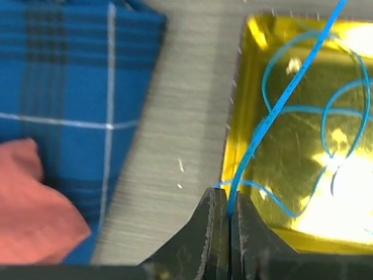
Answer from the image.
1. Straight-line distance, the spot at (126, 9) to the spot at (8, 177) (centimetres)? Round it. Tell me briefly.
The spot at (8, 177) lies at a distance from the spot at (126, 9) of about 15 cm.
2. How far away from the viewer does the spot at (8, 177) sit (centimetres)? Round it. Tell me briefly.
The estimated depth of the spot at (8, 177) from the camera is 29 cm.
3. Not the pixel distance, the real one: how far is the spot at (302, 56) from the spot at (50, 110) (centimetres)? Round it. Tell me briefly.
The real-world distance between the spot at (302, 56) and the spot at (50, 110) is approximately 20 cm.
